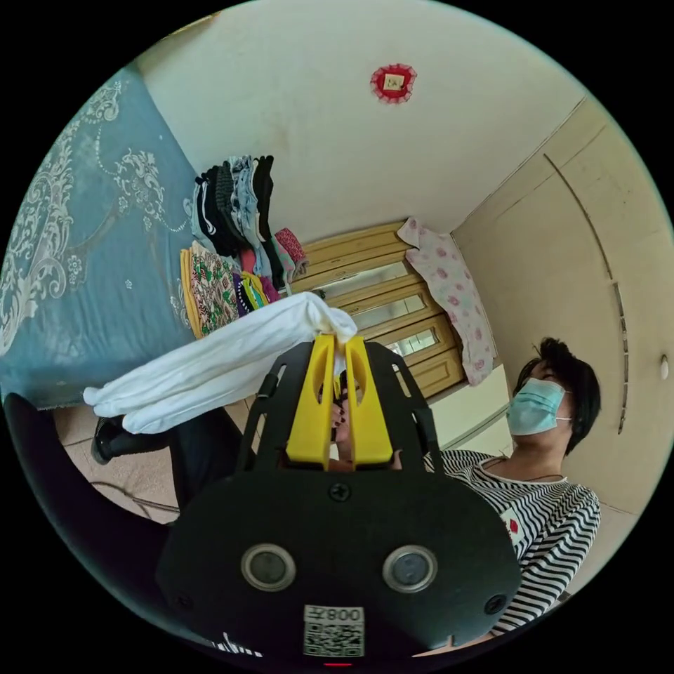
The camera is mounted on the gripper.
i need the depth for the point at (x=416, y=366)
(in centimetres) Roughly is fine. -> I'd say 236 centimetres.
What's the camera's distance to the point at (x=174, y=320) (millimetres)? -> Roughly 613 millimetres.
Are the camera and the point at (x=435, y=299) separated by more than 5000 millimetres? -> no
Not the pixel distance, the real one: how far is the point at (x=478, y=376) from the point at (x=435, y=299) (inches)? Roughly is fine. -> I get 48 inches.
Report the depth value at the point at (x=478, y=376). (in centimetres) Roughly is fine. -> About 228 centimetres from the camera.
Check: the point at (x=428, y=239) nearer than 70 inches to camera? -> no
